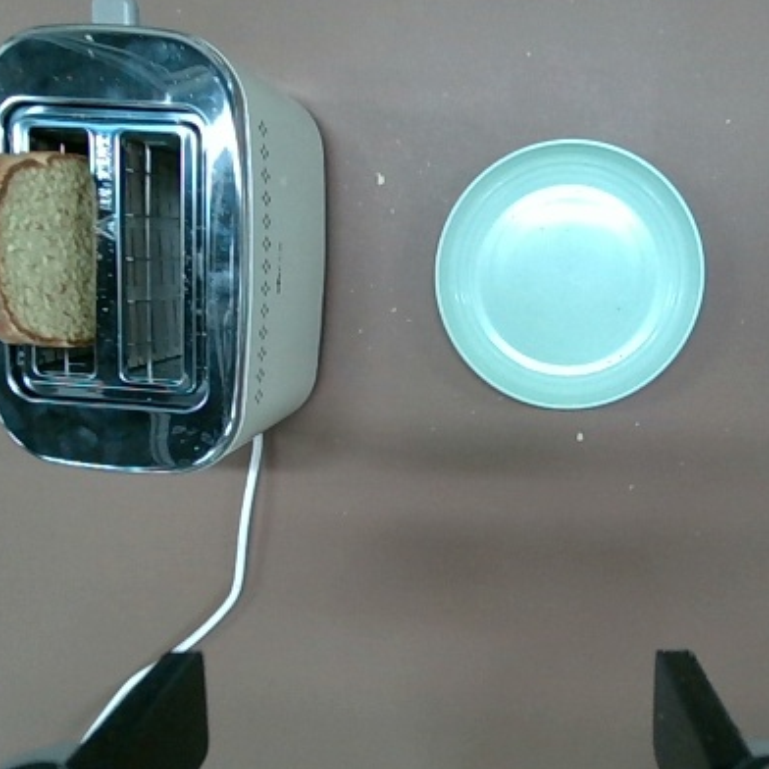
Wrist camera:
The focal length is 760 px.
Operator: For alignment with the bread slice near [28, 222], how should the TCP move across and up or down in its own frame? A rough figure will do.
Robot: 9 inches to the left, 5 inches up
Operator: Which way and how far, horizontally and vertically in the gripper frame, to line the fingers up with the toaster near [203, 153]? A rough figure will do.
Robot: 6 inches to the left, 6 inches up
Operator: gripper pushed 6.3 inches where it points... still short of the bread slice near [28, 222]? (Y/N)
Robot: Y
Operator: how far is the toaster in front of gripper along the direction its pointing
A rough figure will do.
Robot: around 10 inches
